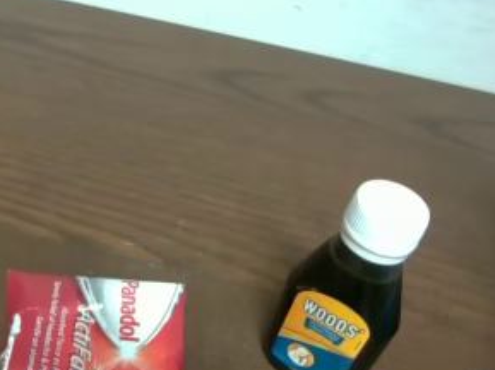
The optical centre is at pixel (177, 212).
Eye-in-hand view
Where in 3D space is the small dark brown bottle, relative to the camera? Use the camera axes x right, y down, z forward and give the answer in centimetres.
[6.9, 4.9, 24.4]

